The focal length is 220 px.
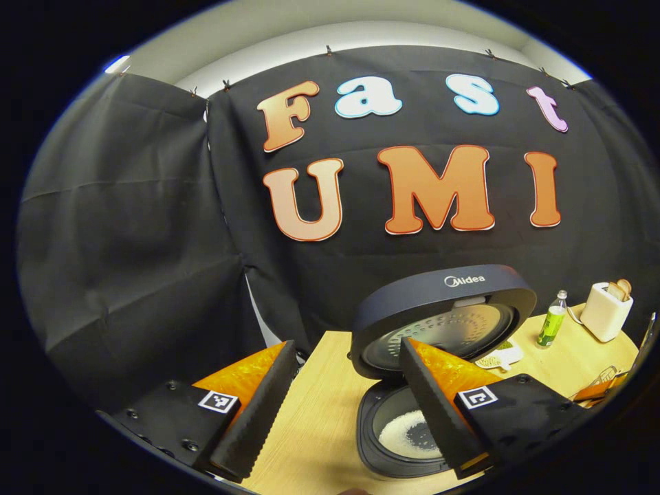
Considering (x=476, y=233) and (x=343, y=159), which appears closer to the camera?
(x=476, y=233)

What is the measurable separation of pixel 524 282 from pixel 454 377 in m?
0.15

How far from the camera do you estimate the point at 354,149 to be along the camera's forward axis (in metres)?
0.66

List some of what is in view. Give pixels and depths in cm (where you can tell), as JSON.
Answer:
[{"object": "open rice cooker", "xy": [405, 433]}, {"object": "raised lid", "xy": [444, 309], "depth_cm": 16.0}]

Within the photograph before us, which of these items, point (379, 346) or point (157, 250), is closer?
point (379, 346)

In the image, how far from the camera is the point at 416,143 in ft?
1.90

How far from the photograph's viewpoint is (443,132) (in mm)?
539

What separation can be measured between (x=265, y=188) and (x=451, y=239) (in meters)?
0.75

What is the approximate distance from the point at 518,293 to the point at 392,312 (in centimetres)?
12.8

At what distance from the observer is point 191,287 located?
65.3 centimetres

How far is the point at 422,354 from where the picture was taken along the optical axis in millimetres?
112

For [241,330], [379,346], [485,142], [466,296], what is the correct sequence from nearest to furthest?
[466,296]
[379,346]
[485,142]
[241,330]

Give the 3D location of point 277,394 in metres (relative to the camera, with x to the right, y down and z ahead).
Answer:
(-0.030, 0.091, 0.092)

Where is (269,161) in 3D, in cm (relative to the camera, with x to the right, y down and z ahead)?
(-24.9, -39.8, 80.7)

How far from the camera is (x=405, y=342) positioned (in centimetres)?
13.3

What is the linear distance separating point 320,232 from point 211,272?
46.4 cm

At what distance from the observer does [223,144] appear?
2.801 feet

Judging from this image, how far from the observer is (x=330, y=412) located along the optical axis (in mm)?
379
